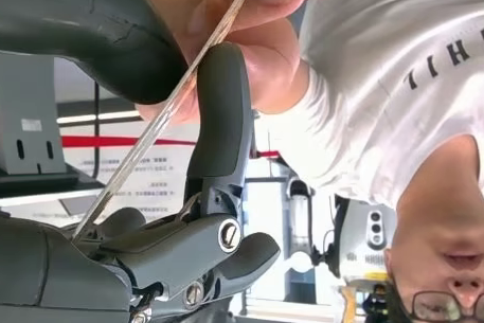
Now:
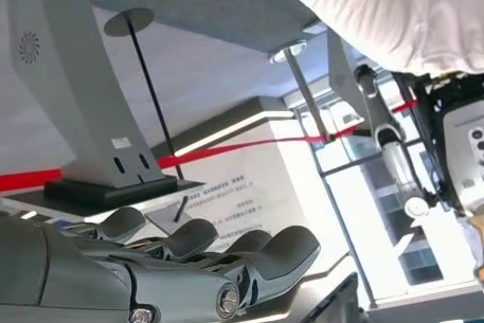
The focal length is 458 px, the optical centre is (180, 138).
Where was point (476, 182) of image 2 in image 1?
[358, 259]
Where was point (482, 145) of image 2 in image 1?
[375, 228]
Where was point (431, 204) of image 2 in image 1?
[314, 263]
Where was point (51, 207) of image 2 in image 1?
out of view
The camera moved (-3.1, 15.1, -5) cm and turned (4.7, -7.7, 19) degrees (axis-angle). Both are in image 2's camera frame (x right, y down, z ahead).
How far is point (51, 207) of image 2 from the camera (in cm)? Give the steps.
Same point in image 1: out of view, so can't triangulate
Estimated depth ≈ 107.0 cm
